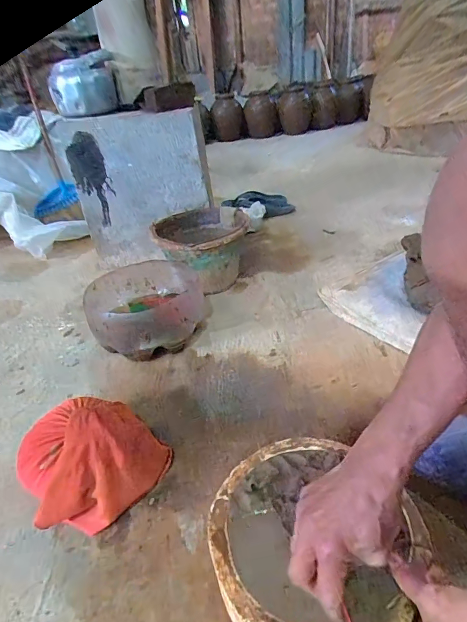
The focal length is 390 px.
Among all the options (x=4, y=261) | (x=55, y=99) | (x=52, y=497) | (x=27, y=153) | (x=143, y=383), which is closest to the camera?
(x=52, y=497)

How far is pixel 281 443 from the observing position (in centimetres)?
53.9

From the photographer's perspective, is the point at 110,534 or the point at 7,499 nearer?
the point at 110,534

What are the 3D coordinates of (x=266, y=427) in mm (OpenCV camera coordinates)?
(54, 190, 634)

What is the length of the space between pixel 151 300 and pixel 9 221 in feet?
2.156

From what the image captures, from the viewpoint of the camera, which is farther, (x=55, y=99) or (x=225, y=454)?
(x=55, y=99)

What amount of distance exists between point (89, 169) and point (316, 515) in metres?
1.026

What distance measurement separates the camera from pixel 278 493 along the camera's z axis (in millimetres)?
477

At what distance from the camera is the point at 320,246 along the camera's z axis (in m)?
1.174

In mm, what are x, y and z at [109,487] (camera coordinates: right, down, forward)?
(-160, 229, 505)

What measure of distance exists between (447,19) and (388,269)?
148.0cm

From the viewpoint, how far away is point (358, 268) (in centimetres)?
101.9

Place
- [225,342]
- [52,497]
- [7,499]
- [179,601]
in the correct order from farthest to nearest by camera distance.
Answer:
1. [225,342]
2. [7,499]
3. [52,497]
4. [179,601]

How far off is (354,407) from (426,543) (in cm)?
24.2

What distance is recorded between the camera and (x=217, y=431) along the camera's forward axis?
63.5 cm

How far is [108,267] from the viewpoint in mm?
1200

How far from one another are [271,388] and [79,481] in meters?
0.341

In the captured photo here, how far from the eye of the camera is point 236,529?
1.713 ft

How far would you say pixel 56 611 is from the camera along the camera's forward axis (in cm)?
44.0

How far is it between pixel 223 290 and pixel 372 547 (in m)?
0.751

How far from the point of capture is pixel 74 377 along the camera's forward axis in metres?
0.779

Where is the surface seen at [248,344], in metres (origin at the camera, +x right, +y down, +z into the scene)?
(0.032, 0.070, 0.818)

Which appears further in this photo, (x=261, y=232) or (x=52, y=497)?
(x=261, y=232)
